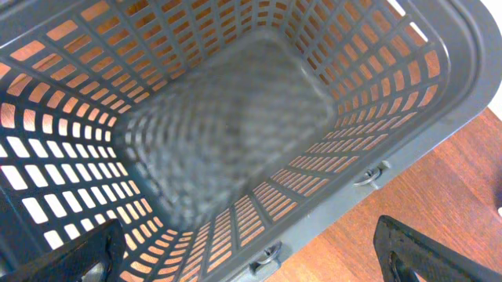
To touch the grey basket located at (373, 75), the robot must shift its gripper 16.3 cm to the right, 0.3 cm up and 27.3 cm forward.
